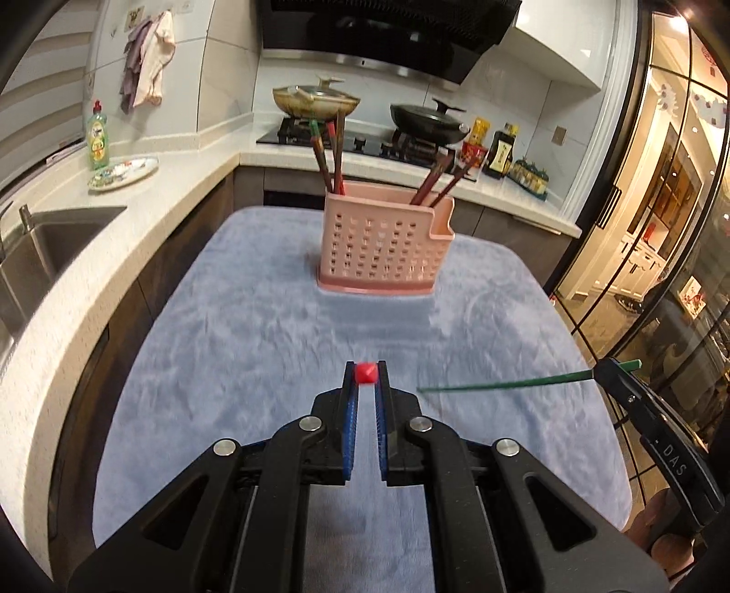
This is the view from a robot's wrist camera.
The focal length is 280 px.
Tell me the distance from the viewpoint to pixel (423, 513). 7.9 inches
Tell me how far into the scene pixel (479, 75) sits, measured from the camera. 38.3 inches
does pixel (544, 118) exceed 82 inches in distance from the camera No
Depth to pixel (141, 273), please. 13.1 inches
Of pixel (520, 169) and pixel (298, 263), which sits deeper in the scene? Pixel (520, 169)
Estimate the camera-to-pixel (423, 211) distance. 13.2 inches
